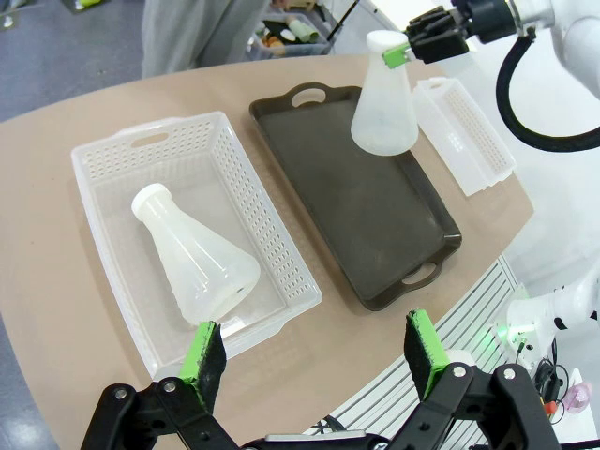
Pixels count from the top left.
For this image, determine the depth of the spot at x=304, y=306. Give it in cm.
About 37.7 cm

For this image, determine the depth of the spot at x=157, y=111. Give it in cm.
About 48.7 cm

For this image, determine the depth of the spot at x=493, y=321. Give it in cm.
About 80.4 cm

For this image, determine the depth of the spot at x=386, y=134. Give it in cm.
About 45.6 cm

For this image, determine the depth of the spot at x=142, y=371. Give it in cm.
About 34.7 cm

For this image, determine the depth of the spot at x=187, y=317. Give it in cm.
About 34.0 cm

